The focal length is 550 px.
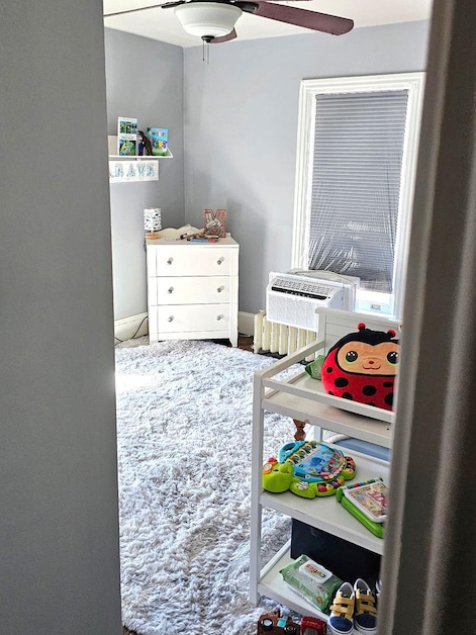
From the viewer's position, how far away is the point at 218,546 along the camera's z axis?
2.16m

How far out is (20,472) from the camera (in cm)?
117

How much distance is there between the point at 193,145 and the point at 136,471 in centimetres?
292

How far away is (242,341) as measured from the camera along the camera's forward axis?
14.9 feet

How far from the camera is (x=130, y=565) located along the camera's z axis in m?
2.06

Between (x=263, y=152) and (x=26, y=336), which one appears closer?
(x=26, y=336)

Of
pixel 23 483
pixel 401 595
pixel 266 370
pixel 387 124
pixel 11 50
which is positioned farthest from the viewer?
pixel 387 124

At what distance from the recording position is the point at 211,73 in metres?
4.33

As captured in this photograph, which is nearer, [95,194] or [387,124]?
[95,194]

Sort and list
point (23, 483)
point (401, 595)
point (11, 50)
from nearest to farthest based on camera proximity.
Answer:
point (401, 595)
point (11, 50)
point (23, 483)

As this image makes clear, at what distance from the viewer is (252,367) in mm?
3909

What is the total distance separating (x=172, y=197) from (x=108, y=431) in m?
3.52

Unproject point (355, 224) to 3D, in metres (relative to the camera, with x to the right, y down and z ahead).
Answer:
(0.86, -0.68, 3.98)

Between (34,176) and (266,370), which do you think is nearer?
(34,176)

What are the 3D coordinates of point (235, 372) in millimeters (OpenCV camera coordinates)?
(-13, 377, 3804)

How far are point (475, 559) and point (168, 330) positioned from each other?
3.76 m

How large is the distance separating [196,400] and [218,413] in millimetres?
215

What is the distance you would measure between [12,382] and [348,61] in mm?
3436

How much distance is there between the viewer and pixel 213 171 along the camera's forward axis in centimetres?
453

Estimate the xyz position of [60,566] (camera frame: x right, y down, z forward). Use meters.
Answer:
(-0.41, 0.58, 1.30)

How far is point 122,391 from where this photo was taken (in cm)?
346

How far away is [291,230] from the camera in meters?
4.25

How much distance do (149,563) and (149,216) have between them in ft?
9.17
